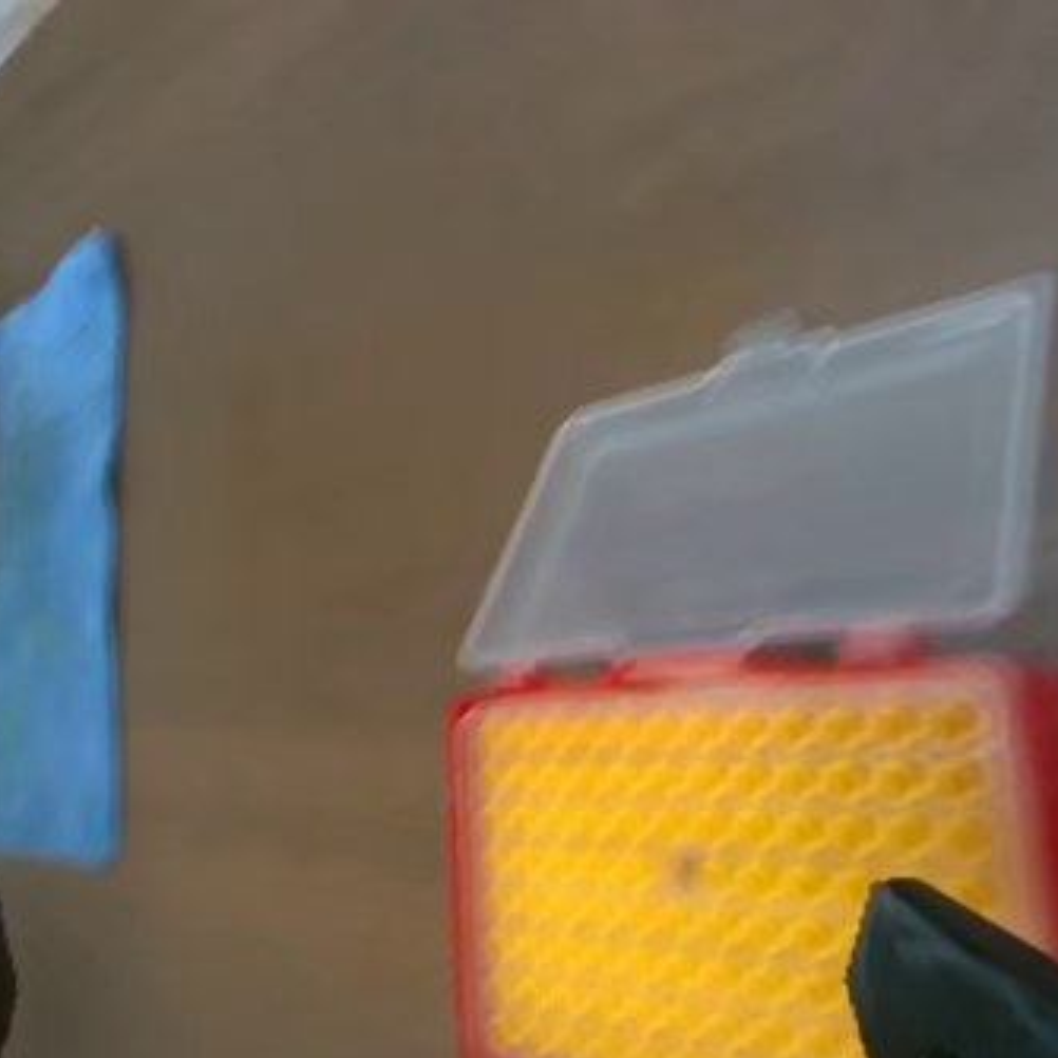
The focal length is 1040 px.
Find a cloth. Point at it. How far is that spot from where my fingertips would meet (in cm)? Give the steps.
Where the fingertips would meet: pixel (431, 897), depth: about 9.9 cm
Cloth: pixel (23, 803), depth: about 53.9 cm
Ahead = object depth - fingertip depth = 53.9 - 9.9 = 44.0 cm
Right of the fingertips: about -21.1 cm
Down from the fingertips: about 8.7 cm
Straight-line distance = sqrt(ahead^2 + right^2 + down^2) = sqrt(44.0^2 + (-21.1)^2 + 8.7^2) = 49.6 cm
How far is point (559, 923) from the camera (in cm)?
22.2
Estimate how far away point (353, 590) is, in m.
0.368
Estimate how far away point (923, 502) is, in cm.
23.0
